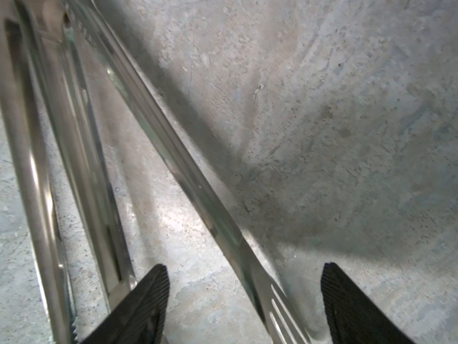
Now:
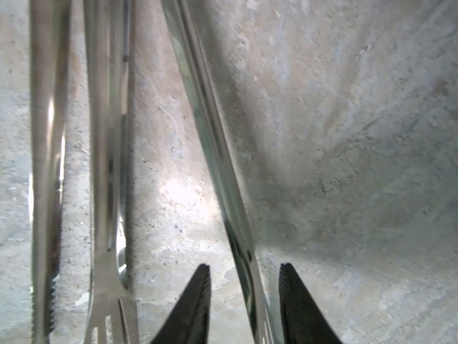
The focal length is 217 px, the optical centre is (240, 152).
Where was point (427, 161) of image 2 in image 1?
[328, 174]
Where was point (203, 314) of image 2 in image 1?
on the gripper
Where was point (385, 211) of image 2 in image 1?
[302, 222]
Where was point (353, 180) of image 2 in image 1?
[270, 198]
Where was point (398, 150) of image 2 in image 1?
[302, 168]
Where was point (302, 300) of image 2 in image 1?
on the gripper
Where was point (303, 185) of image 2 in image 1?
[228, 207]
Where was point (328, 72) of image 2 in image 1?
[233, 110]
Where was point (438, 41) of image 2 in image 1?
[316, 75]
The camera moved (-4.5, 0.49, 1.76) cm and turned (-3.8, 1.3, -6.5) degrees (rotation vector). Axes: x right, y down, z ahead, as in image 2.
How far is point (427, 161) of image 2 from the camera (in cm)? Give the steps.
In image 1: (328, 174)
Lens distortion: small
With the camera's turn undone = (328, 174) rotated by (3.8, -1.3, 6.5) degrees = (320, 169)
Shift in x = 320 - 427 = -107 px
Pixels from centre = 320 - 240 = 80 px
Depth = (focal length * move right - pixels from centre * move ahead) / shift = (217 * (-4.5) - 80 * 1.76) / (-107) = (-976.5 - 140.8) / (-107) = -1117.3 / (-107) = 10.4 cm
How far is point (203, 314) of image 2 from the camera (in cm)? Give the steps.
In image 1: it moves with the camera, so can't triangulate
Estimated depth ≈ 8.4 cm
